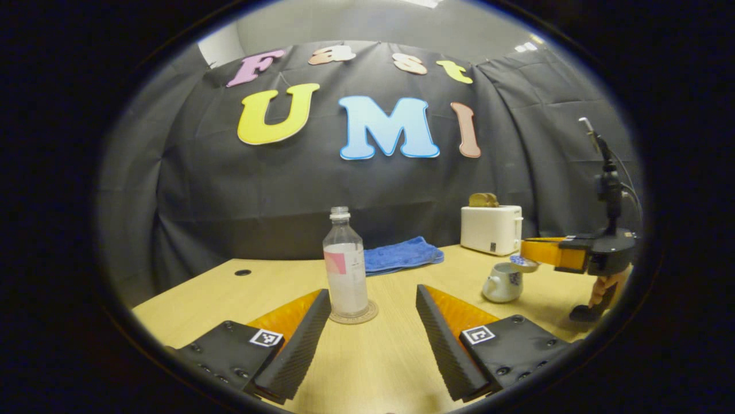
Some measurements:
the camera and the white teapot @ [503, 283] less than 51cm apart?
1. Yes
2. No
1
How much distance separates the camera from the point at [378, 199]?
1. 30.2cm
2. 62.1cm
2
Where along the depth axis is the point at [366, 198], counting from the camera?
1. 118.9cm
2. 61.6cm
2
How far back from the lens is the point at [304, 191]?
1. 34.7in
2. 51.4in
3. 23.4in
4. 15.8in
3
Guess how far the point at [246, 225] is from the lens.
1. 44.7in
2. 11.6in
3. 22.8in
3
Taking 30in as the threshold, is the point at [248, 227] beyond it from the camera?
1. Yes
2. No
2
